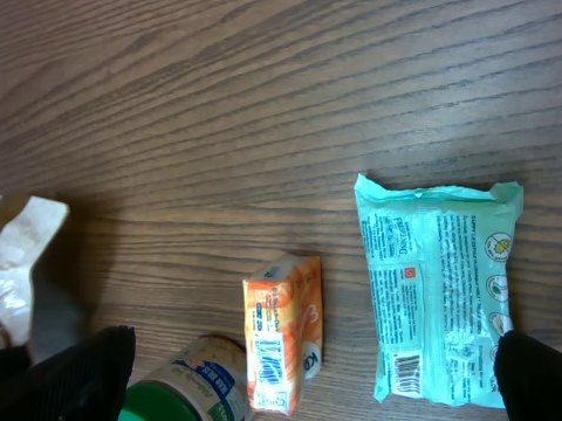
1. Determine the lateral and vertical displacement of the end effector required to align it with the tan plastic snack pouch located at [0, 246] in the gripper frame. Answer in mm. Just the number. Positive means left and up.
[213, -57]
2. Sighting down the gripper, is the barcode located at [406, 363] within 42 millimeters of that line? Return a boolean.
false
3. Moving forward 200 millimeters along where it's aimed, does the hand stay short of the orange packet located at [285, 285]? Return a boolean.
false
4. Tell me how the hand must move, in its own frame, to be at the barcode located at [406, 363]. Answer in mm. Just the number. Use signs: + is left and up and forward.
[-47, -84, 74]
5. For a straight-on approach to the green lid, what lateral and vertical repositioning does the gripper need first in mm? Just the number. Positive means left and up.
[85, -105]
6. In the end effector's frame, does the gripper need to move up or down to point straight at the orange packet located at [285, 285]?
down
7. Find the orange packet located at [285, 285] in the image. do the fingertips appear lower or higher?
lower
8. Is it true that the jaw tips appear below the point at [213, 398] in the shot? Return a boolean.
false
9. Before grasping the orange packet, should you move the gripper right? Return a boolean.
false
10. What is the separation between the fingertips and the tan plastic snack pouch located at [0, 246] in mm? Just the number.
265
